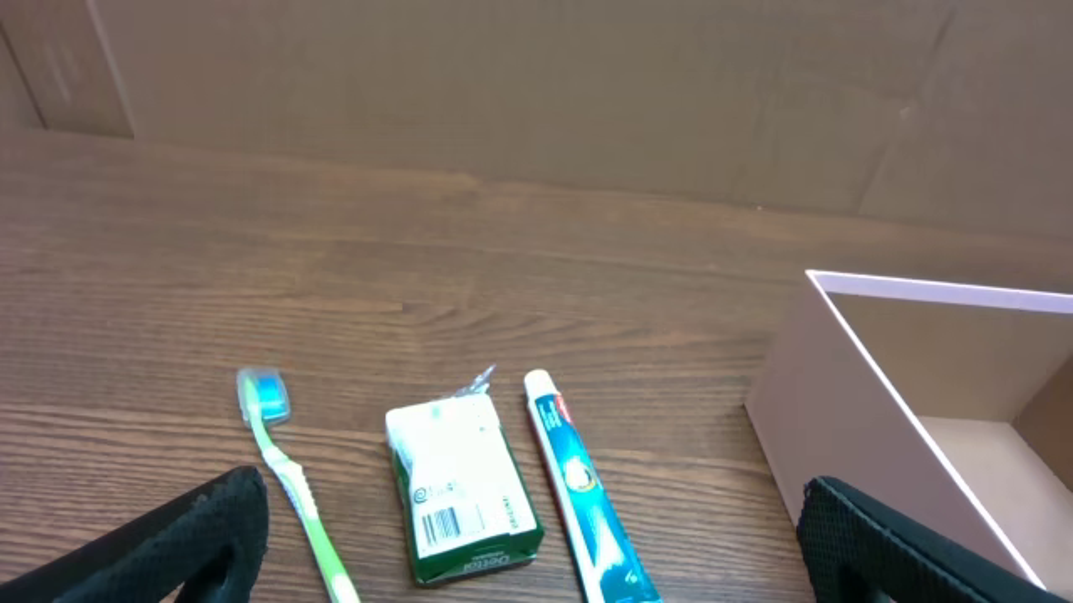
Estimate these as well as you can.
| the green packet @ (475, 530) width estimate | 2 inches |
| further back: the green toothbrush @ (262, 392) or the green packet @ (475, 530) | the green toothbrush |
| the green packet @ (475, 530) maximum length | 3 inches |
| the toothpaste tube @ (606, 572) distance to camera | 9 inches |
